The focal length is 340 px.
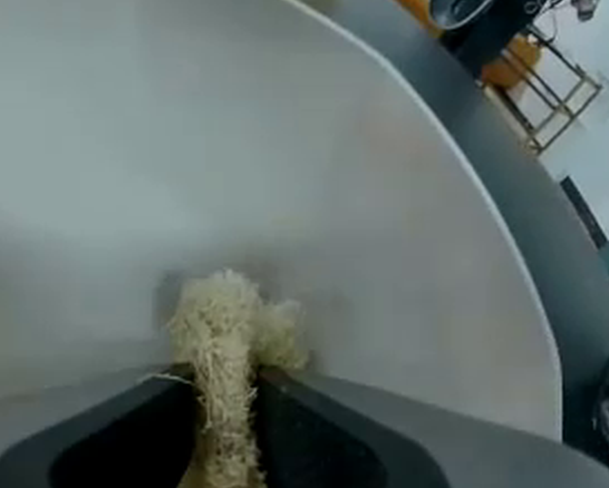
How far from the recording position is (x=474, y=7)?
1.358 m

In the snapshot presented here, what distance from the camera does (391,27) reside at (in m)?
0.224

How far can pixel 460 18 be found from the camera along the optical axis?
4.610 feet

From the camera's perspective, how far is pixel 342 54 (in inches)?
4.89

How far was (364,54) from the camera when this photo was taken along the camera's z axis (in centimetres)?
12.4

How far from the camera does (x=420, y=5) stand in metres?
2.362
